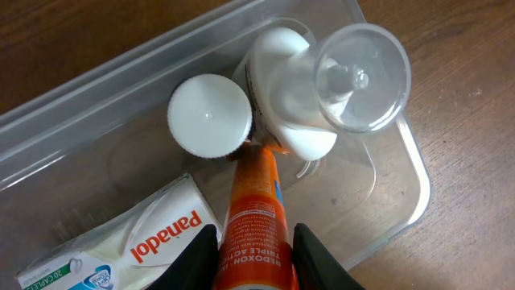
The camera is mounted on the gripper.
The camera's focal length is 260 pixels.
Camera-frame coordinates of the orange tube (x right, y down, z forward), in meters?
(-0.001, 0.031, 0.067)
